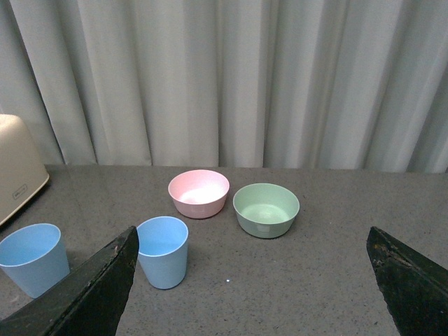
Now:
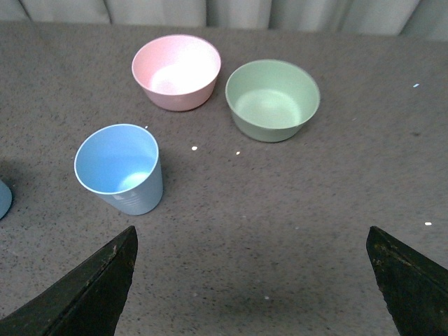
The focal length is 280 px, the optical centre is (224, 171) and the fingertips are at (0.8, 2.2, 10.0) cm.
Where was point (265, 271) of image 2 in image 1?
[268, 334]
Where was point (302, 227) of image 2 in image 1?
[296, 299]
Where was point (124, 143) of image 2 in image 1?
[162, 232]
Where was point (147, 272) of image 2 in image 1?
[170, 334]
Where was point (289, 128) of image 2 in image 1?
[279, 223]
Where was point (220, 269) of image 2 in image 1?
[230, 332]
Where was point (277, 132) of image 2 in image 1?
[271, 228]
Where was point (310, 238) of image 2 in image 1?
[303, 307]
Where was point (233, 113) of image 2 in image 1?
[238, 215]
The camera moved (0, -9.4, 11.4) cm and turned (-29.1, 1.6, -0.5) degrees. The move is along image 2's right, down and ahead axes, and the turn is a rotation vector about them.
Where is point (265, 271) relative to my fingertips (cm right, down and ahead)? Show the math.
Same point in image 1: (268, 334)
Lens distortion: small
Corrected for the turn = (268, 334) rotated by (29.1, -1.6, 0.5) degrees = (254, 176)
Shift in y = 176 - 271 = -95 px
Pixels from centre = 176 - 171 = 5 px
Depth = (focal length * move down - pixels from centre * move ahead) / shift = (280 * (-9.4) - 5 * 11.4) / (-95) = (-2632 - 57) / (-95) = -2689 / (-95) = 28.3 cm
Right of the camera = (x - centre x) * depth / focal length = (265 - 224) * 28.3 / 280 = 4.1 cm
Down from the camera = (y - centre y) * depth / focal length = (271 - 171) * 28.3 / 280 = 10.1 cm
Offset = (right, down, depth) - fingertips = (4.1, 10.1, 28.3) - (0.8, 2.2, 10.0) = (3.3, 7.9, 18.3) cm
Is that point where the fingertips would close? no
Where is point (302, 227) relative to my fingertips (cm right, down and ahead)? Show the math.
Same point in image 1: (296, 299)
Lens distortion: small
Corrected for the turn = (296, 299) rotated by (29.1, -1.6, 0.5) degrees = (281, 149)
Shift in y = 149 - 227 = -78 px
Pixels from centre = 149 - 171 = -22 px
Depth = (focal length * move down - pixels from centre * move ahead) / shift = (280 * (-9.4) - (-22) * 11.4) / (-78) = (-2632 - (-250.8)) / (-78) = -2381.2 / (-78) = 30.5 cm
Right of the camera = (x - centre x) * depth / focal length = (302 - 224) * 30.5 / 280 = 8.5 cm
Down from the camera = (y - centre y) * depth / focal length = (227 - 171) * 30.5 / 280 = 6.1 cm
Offset = (right, down, depth) - fingertips = (8.5, 6.1, 30.5) - (0.8, 2.2, 10.0) = (7.7, 3.9, 20.5) cm
Is that point where the fingertips would close? no
